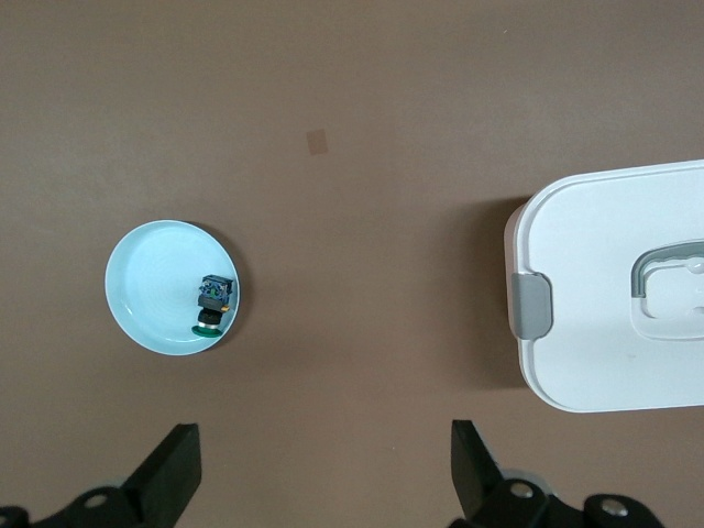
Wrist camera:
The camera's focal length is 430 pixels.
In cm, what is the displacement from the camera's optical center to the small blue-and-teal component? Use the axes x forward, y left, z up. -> 55.6, 18.9, -4.5
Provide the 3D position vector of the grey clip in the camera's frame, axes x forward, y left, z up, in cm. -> 40.9, -17.1, -3.3
